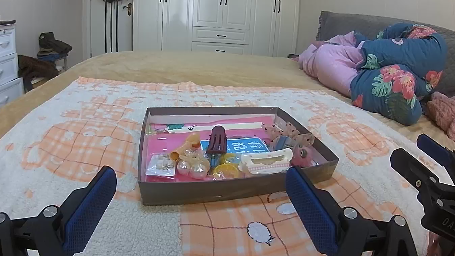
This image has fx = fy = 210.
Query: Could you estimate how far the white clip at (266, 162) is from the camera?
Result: approx. 26.4 centimeters
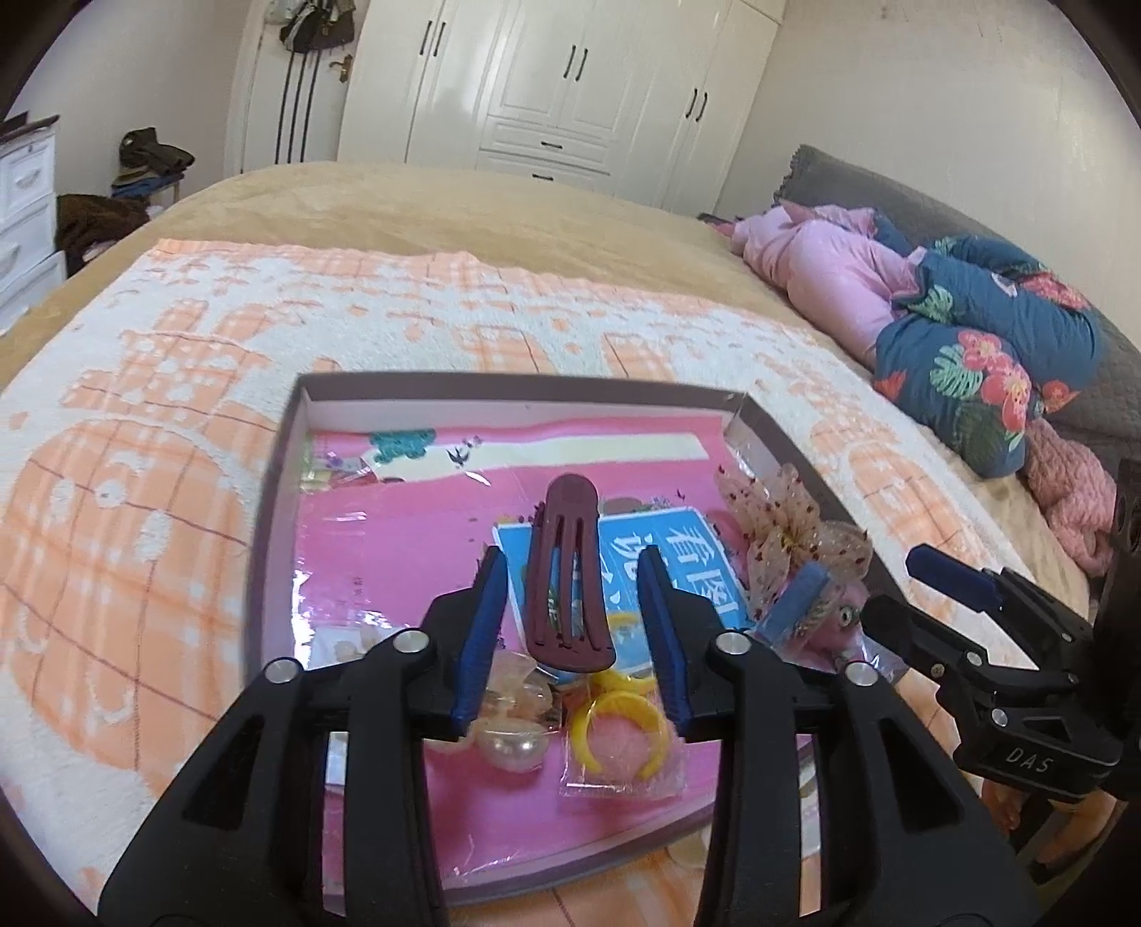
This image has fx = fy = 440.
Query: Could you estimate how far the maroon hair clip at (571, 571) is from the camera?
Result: approx. 17.8 centimeters
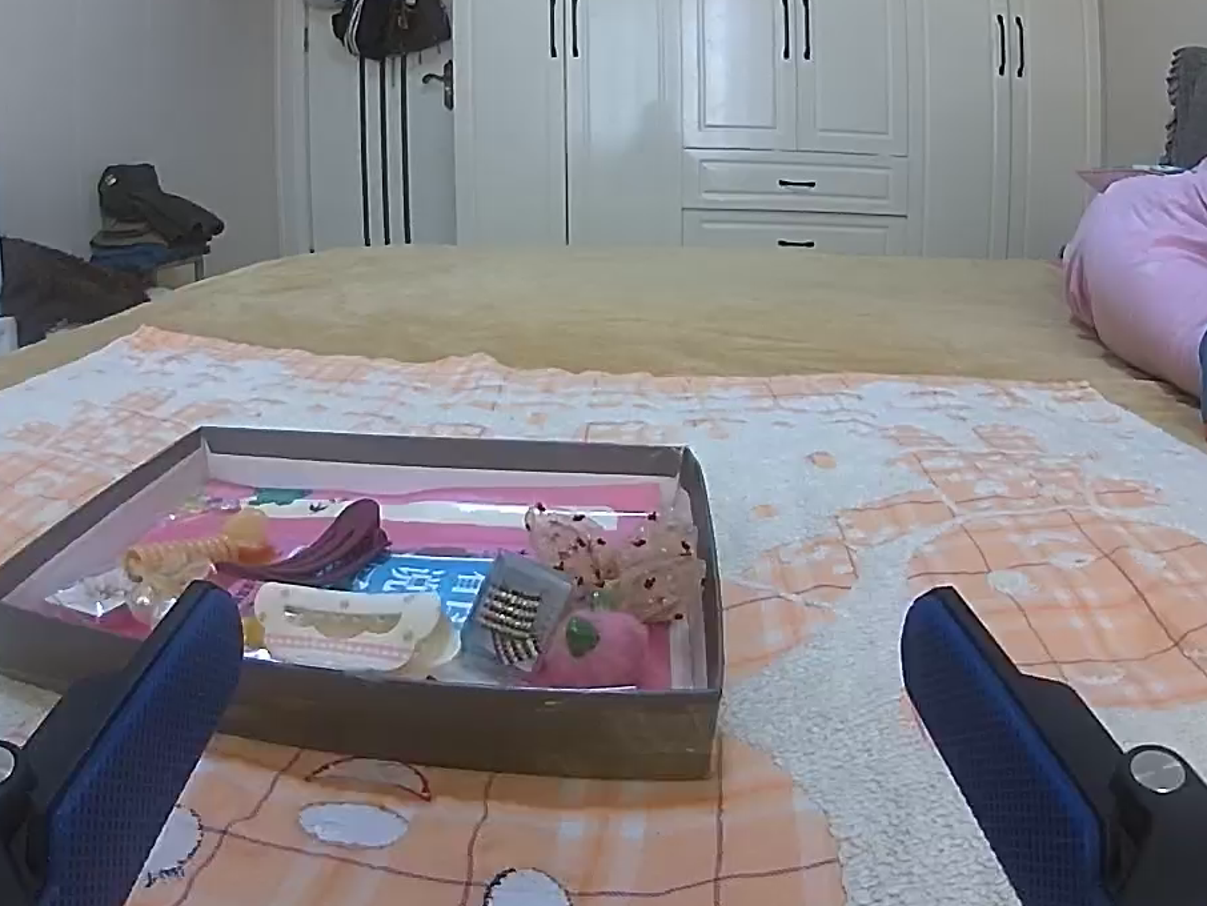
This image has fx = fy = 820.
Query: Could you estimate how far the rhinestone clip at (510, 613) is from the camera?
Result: approx. 29.5 centimeters
